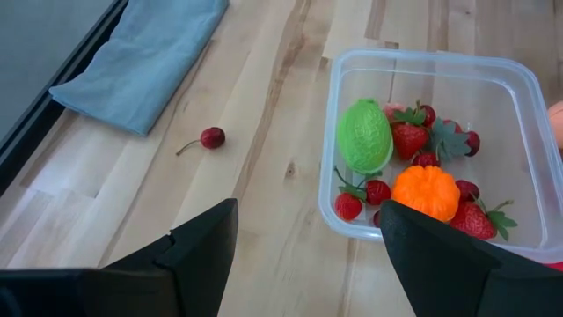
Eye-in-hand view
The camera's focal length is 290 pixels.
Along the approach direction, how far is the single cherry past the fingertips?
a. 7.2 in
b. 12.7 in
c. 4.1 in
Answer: a
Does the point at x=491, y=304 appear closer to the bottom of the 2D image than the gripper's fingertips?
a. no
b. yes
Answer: b
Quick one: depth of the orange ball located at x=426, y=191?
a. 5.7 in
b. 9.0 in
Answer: b
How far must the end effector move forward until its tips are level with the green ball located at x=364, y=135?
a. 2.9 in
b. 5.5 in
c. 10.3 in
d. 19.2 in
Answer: b
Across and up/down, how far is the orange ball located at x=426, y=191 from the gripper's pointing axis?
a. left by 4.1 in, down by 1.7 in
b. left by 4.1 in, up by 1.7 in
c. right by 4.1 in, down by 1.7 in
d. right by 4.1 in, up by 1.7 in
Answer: c
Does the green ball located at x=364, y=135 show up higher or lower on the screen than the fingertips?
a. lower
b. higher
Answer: b
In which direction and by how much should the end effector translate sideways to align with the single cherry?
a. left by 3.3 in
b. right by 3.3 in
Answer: a
